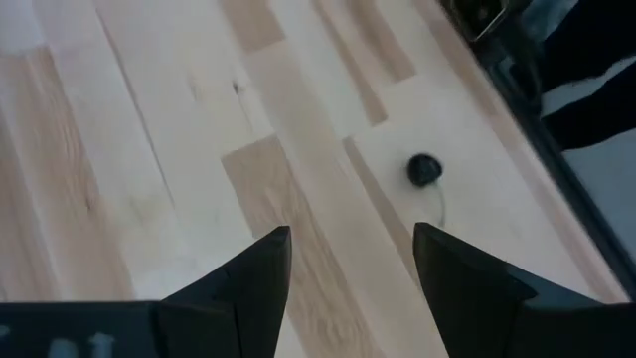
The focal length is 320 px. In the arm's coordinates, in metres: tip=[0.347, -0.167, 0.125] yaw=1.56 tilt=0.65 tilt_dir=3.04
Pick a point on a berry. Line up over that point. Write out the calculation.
Berry: at (424, 169)
Spot straight below the gripper: (323, 261)
Error right in the image ≈ 0.077 m
Error up in the image ≈ 0.068 m
Image right, in the arm's axes = (cos(yaw), sin(yaw)) = (cos(1.56), sin(1.56)) = (0.011, 1.000)
Image up, in the arm's axes = (-sin(yaw), cos(yaw)) = (-1.000, 0.011)
Move = error right × image right + error up × image up = 0.077 × (0.011, 1.000) + 0.068 × (-1.000, 0.011) = (-0.067, 0.078) m
New position = tip + move = (0.347, -0.167) + (-0.067, 0.078) = (0.280, -0.089) m
Length of the move = √((-0.067)² + 0.078²) = 0.103 m
Lined up already (within 0.02 m)? 0.103 ≥ 0.02, so no
